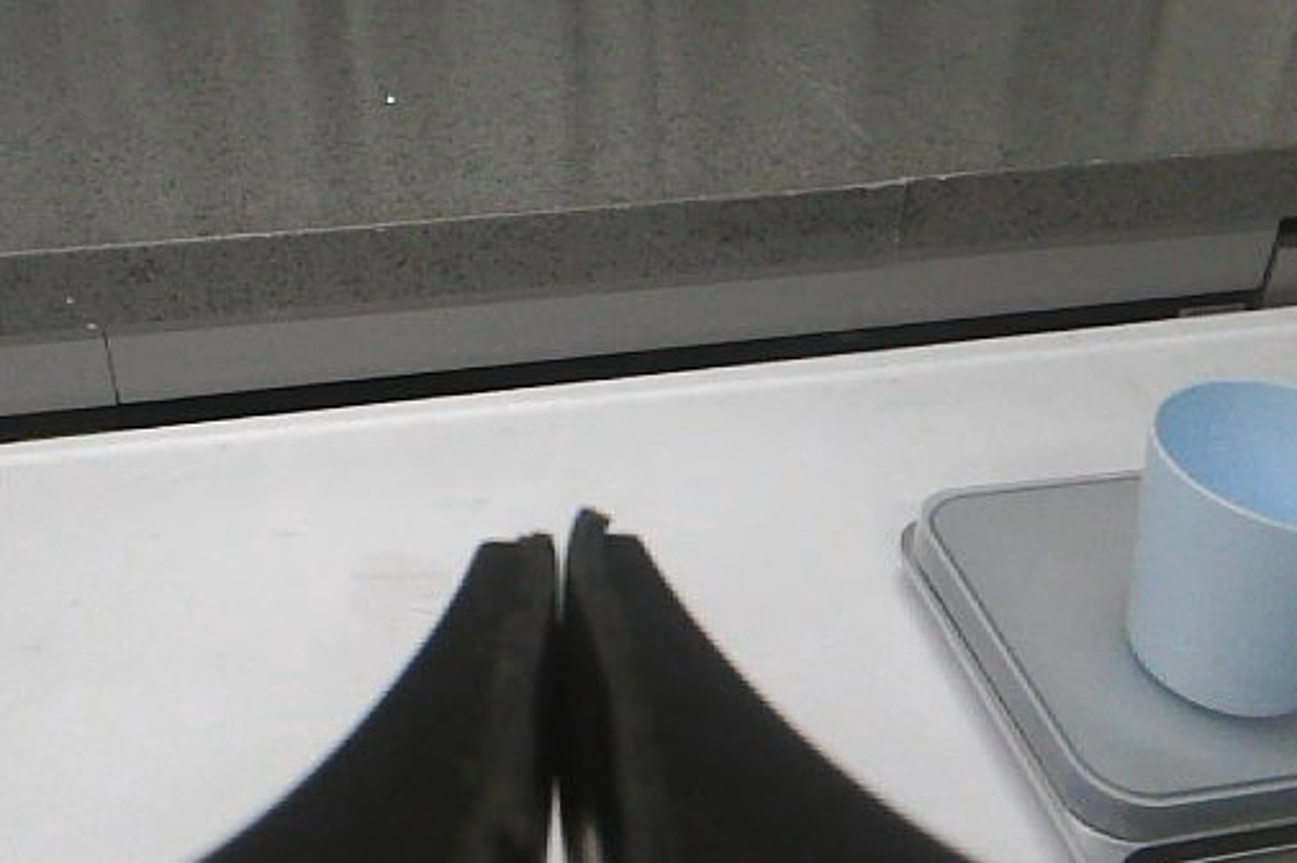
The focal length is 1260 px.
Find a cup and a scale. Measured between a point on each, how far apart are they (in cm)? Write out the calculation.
Cup: pixel (1254, 563), depth ≈ 36.1 cm
Scale: pixel (1218, 833), depth ≈ 37.5 cm
Gap across the image ≈ 8.2 cm
Depth gap = 37.5 − 36.1 = 1.4 cm
Straight-line distance = √(gap across the image² + depth gap²) = √(8.2² + 1.4²) = 8.3 cm
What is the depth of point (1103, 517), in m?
0.475
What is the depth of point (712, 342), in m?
0.638
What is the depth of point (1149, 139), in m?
0.640
